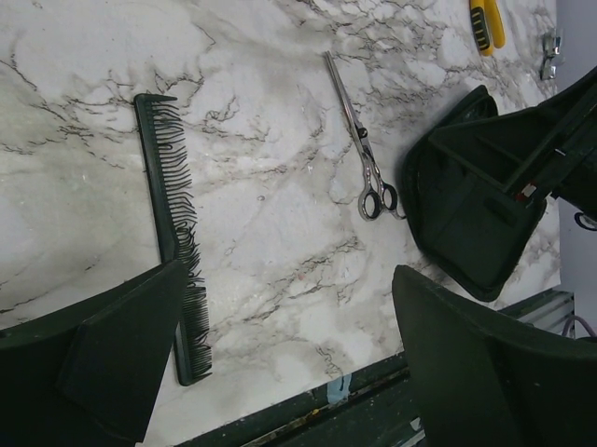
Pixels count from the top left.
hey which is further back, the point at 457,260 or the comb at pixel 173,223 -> the point at 457,260
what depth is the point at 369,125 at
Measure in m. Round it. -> roughly 0.33 m
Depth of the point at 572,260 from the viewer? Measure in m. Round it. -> roughly 0.70 m
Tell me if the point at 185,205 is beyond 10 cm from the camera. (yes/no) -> yes
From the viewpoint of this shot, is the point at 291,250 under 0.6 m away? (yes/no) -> yes
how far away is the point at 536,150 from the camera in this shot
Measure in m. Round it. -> roughly 0.26 m
